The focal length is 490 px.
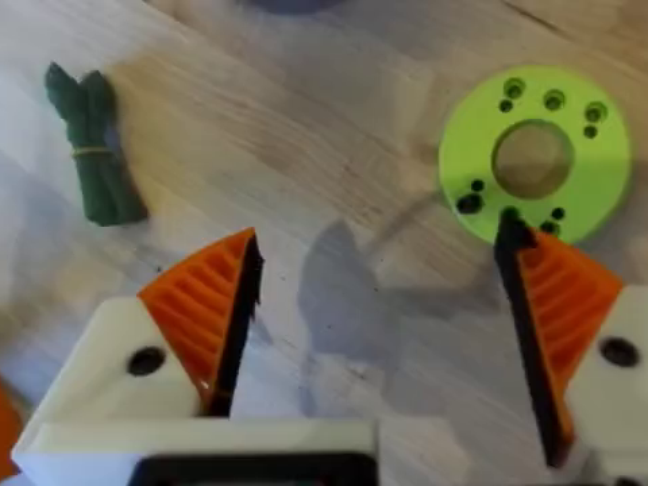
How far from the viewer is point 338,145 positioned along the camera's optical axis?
286 millimetres

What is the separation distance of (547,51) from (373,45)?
0.310 feet

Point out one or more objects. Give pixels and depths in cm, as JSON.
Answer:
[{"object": "worktop", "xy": [335, 176], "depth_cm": 28.7}, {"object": "lime-green disc", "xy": [535, 153], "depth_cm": 24.7}]

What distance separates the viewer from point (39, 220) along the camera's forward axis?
0.353 meters

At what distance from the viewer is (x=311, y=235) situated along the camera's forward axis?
292mm

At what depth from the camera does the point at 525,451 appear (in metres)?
0.258

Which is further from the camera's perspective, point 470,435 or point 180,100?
point 180,100

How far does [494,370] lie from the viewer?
262 millimetres

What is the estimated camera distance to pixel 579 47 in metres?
0.243

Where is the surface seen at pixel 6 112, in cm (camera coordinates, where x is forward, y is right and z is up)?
(36.1, -21.9, 9.0)

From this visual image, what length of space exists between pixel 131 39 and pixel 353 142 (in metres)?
0.165

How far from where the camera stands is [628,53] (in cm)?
23.6

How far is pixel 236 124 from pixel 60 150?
13.1 cm

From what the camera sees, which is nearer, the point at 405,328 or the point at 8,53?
the point at 405,328

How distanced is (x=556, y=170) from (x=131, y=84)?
26.5 centimetres

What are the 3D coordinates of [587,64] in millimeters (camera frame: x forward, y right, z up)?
(242, 136, 92)

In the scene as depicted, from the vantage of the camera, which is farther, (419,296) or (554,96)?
(419,296)

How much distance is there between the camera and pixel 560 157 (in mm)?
241
